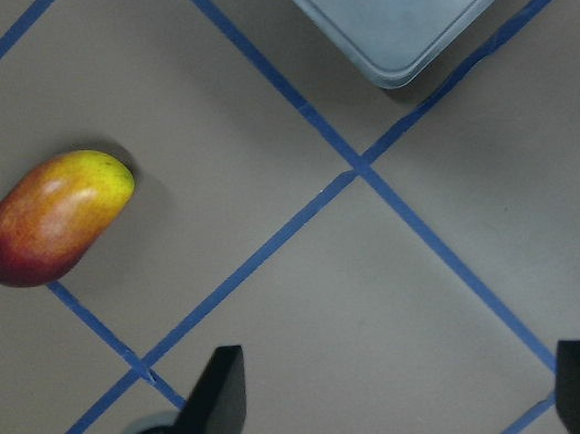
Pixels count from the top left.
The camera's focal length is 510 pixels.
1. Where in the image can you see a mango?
(x=61, y=218)
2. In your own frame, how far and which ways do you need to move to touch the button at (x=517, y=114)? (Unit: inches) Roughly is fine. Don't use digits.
No button in this image
